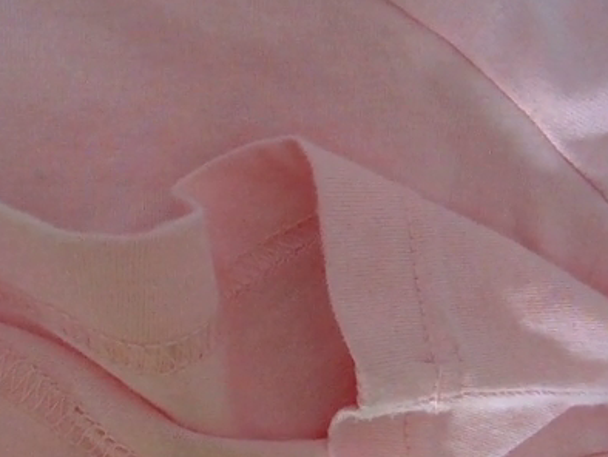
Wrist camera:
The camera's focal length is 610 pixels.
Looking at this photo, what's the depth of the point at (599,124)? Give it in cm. The distance between the lens and the point at (599,124) is 12.4 cm.
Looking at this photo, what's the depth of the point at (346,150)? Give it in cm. The distance between the lens and the point at (346,150) is 11.6 cm.
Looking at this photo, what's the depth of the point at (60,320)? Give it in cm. The distance between the lens and the point at (60,320) is 9.5 cm.
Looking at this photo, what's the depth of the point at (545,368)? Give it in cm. The distance between the lens and the point at (545,368) is 11.6 cm.
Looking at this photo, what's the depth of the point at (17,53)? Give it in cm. The distance between the lens and the point at (17,53) is 10.9 cm.
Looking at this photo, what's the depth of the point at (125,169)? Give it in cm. The distance between the lens and the point at (125,169) is 11.1 cm.
